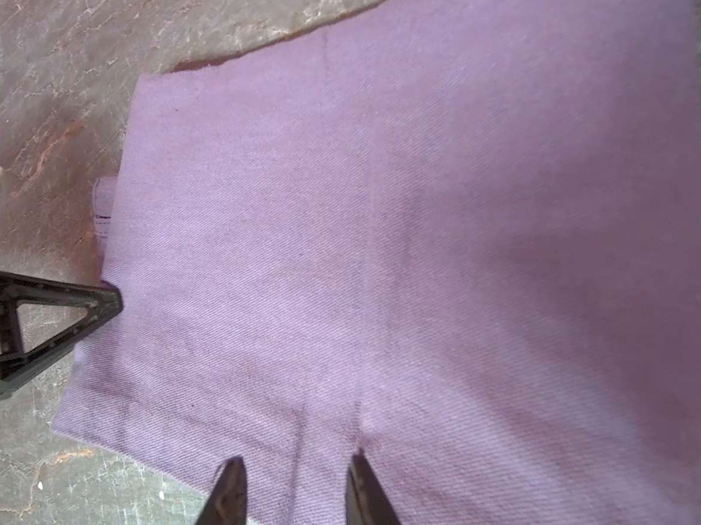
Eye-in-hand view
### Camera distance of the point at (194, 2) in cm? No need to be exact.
29 cm.

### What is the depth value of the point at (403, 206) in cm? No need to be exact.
18 cm.

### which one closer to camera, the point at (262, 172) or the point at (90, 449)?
The point at (262, 172).

